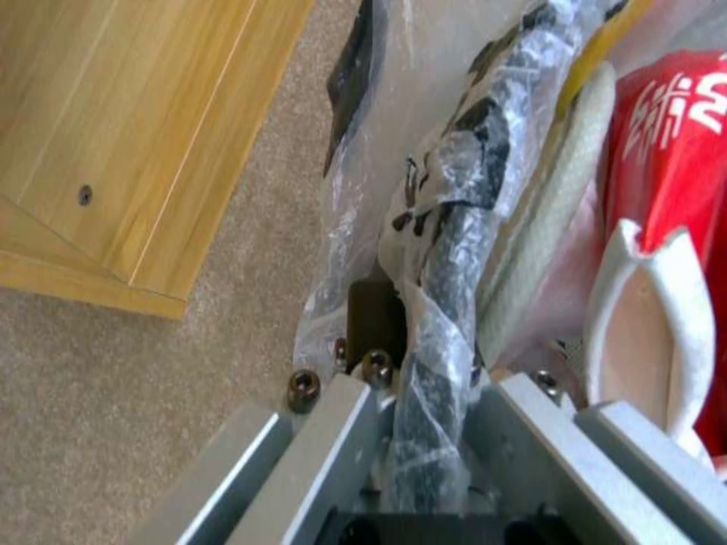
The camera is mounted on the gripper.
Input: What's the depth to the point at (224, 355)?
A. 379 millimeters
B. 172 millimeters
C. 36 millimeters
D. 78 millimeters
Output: A
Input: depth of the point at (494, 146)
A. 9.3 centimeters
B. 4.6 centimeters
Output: A
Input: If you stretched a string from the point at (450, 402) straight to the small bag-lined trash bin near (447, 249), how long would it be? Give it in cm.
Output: 2.8 centimeters.
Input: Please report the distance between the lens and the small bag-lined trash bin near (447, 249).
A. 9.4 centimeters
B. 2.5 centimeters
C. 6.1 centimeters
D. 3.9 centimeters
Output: A
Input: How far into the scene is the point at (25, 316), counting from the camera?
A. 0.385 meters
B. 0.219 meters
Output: A
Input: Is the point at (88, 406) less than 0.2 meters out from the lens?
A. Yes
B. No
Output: B
